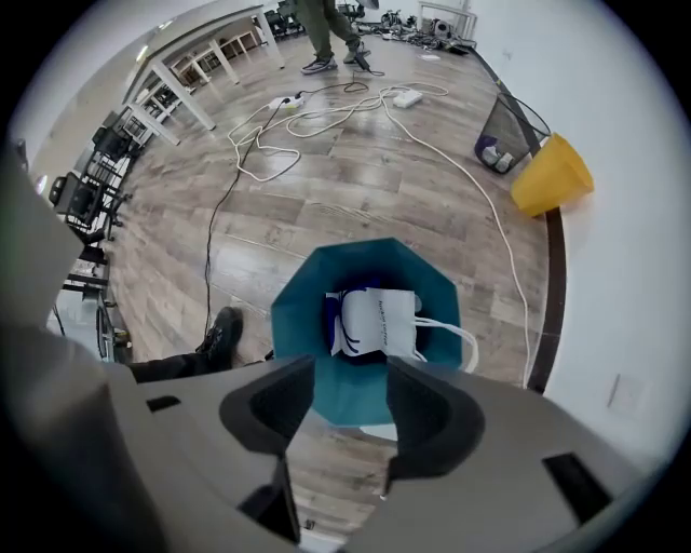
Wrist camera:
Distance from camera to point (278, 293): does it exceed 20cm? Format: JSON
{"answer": true}
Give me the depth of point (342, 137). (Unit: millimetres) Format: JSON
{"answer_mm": 579}
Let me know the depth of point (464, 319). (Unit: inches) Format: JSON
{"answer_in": 17.1}
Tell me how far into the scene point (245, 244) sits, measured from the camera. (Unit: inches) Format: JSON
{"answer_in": 21.2}
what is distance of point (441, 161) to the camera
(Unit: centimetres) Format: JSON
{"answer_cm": 51.8}
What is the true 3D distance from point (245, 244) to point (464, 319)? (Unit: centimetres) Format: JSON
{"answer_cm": 78.5}
